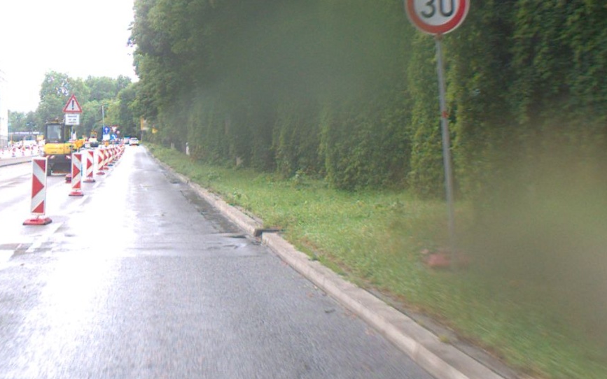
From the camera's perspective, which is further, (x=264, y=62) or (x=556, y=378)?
(x=264, y=62)

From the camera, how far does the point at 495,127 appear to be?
15.5 meters

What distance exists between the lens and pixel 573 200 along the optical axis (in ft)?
49.1

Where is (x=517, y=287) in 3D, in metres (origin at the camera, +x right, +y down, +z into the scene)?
(1.74, 0.76, 9.54)

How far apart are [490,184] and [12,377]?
924cm

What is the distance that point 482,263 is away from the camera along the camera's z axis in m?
11.8

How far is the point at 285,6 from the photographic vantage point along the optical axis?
31.8 m

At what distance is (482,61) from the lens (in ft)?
50.0

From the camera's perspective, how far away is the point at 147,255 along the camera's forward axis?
53.1 feet

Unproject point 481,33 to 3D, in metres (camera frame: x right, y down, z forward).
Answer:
(2.37, -1.99, 15.37)

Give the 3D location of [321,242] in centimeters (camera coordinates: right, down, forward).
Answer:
(24, 69, 1553)

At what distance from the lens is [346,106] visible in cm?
2685

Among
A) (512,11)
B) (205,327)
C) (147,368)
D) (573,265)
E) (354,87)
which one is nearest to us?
(147,368)

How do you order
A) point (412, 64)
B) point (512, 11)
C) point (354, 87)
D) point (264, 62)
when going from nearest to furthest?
1. point (512, 11)
2. point (412, 64)
3. point (354, 87)
4. point (264, 62)

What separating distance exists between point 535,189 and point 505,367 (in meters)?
8.68

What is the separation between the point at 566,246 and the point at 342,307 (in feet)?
9.51

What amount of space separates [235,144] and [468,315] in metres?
46.5

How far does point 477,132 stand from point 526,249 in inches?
170

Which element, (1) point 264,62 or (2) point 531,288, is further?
(1) point 264,62

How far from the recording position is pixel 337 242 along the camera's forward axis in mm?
14941

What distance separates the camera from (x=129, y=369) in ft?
25.5

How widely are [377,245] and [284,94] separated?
2122cm
